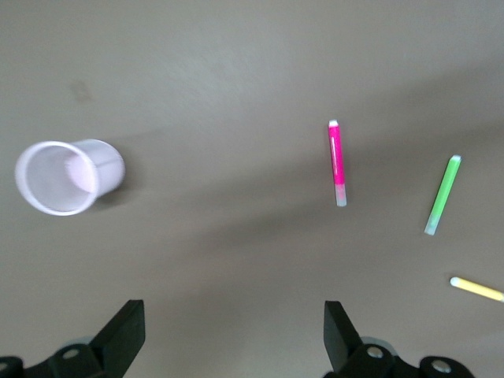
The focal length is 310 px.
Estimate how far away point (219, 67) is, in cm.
41.9
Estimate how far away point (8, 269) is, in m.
0.48
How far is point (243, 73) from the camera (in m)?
0.42
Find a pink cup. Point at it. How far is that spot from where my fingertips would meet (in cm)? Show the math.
Where the fingertips would meet: at (235, 307), depth ≈ 16.4 cm
Pink cup: at (59, 177), depth ≈ 41.0 cm
Forward = object depth − fingertip depth = 41.0 − 16.4 = 24.6 cm
Right of the fingertips ≈ -25.4 cm
Down from the fingertips ≈ -8.2 cm
Distance = √(forward² + right² + down²) = √(24.6² + (-25.4)² + (-8.2)²) = 36.3 cm
